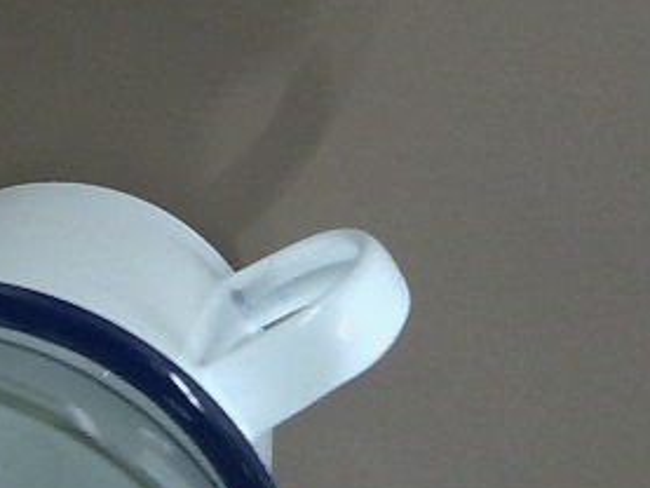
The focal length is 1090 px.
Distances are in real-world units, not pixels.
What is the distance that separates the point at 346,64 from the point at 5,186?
8.5 centimetres

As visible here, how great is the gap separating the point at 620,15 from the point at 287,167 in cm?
8.3

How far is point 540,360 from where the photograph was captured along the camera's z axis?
0.27 m

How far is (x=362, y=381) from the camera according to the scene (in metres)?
0.27

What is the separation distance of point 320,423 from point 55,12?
117 mm

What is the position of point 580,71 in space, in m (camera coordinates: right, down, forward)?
(0.058, -0.040, 0.255)

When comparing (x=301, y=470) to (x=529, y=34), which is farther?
(x=301, y=470)

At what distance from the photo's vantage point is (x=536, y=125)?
10.11 inches

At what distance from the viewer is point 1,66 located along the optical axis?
0.806ft

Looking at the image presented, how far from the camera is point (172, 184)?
255mm

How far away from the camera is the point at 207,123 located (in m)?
0.25

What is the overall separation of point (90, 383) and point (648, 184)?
0.15 m

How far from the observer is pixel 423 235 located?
0.857ft

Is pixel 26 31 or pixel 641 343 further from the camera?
pixel 641 343

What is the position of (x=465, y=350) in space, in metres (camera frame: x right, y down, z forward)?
(0.033, 0.025, 0.268)

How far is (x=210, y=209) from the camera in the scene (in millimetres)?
256

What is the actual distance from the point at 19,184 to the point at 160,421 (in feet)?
0.32

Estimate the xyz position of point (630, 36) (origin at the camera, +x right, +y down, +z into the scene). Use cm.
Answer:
(6.9, -4.7, 25.4)

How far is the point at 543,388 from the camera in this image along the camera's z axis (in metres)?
0.27

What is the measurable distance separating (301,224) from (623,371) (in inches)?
3.32
